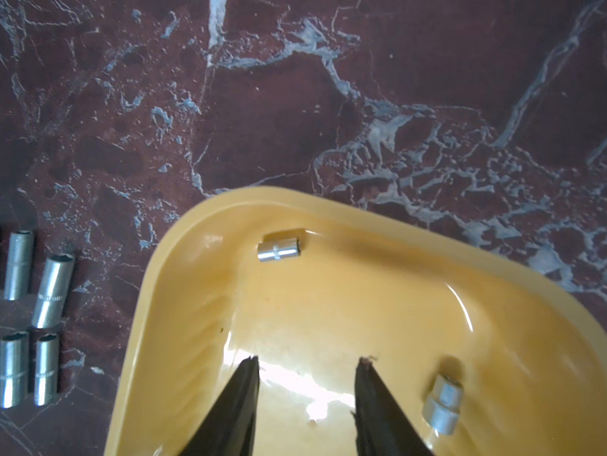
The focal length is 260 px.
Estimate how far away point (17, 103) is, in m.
0.185
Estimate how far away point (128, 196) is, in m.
0.173
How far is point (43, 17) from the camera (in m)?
0.177
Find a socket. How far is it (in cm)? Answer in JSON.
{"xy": [442, 404], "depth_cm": 13.2}
